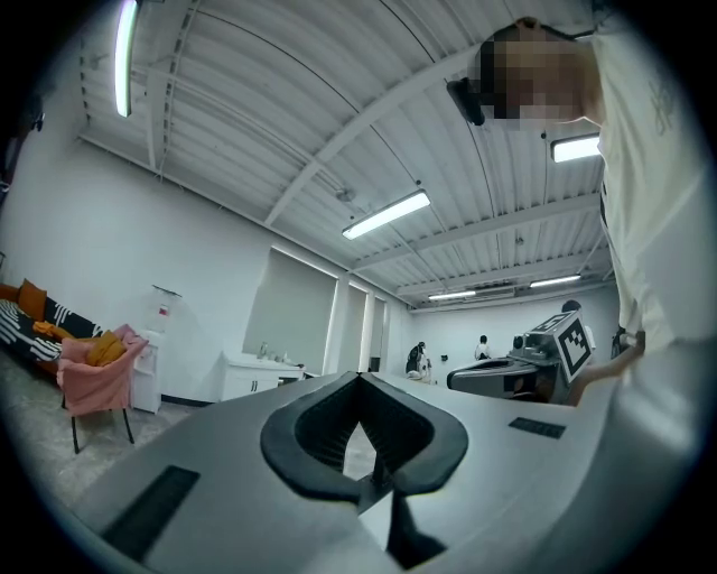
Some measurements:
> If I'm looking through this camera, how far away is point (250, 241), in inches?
92
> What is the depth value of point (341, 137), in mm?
1147
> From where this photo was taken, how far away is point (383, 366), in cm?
420
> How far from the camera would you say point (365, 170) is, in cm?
162
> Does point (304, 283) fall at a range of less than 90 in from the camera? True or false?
false
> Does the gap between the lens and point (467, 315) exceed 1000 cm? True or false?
false
